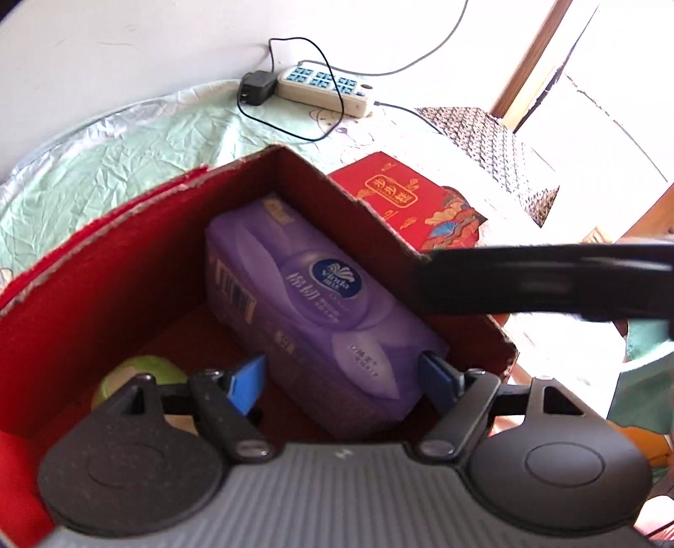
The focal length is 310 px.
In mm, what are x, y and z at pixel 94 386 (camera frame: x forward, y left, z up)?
(159, 179, -75)

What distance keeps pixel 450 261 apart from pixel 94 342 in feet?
0.654

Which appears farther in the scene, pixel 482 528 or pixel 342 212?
pixel 342 212

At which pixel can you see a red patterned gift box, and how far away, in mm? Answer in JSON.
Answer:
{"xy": [405, 198], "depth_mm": 231}

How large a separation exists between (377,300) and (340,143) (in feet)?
1.005

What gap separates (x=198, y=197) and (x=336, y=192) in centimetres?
7.4

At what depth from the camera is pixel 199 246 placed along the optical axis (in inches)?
6.78

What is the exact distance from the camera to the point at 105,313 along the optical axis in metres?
0.137

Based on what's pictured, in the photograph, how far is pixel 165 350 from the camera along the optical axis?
0.196 meters

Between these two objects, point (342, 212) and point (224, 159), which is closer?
point (342, 212)

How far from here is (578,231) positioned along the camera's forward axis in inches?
71.91

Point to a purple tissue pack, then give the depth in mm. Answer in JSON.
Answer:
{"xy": [312, 304], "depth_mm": 150}

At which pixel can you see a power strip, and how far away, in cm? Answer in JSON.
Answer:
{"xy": [324, 89], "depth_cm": 41.7}

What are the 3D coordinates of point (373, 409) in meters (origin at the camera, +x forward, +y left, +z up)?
(0.134, -0.012, -0.058)

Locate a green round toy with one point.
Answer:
(159,367)

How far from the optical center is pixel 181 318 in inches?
8.26

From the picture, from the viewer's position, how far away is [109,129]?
0.981 feet

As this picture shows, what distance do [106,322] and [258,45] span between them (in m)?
0.479

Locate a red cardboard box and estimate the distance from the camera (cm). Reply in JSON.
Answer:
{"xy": [84, 270], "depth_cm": 10.9}

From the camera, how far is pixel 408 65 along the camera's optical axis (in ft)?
2.113

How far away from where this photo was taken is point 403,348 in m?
0.150

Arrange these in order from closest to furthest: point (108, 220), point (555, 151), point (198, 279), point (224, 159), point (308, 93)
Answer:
point (108, 220)
point (198, 279)
point (224, 159)
point (308, 93)
point (555, 151)
